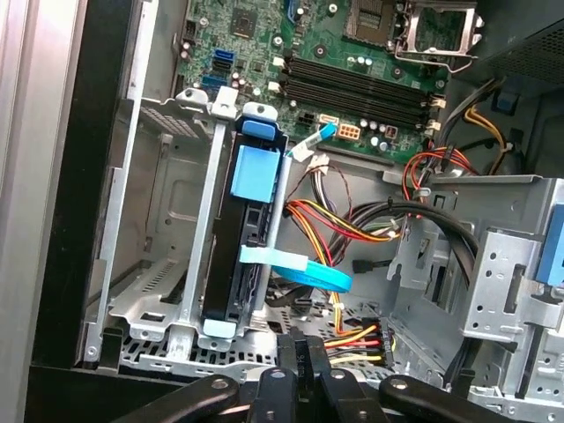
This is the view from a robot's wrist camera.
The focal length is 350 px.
Which is nearer in depth, the point at (557, 264) or the point at (39, 349)?
Answer: the point at (39, 349)
The point at (111, 379) and the point at (504, 367): which one is nearer to the camera?
Answer: the point at (111, 379)
Who's farther from the camera here, the point at (227, 38) or the disk @ (226, 263)?
Answer: the point at (227, 38)
I'm wondering how far the point at (335, 45) is from the point at (39, 349). Give it in millimetres.
Answer: around 312 millimeters
Checking: how far is the point at (335, 45) from my camera right now (millimetres)?
Answer: around 315 millimeters
What's the distance to the point at (461, 187) from the camera position (millimetres)?
Answer: around 279 millimeters
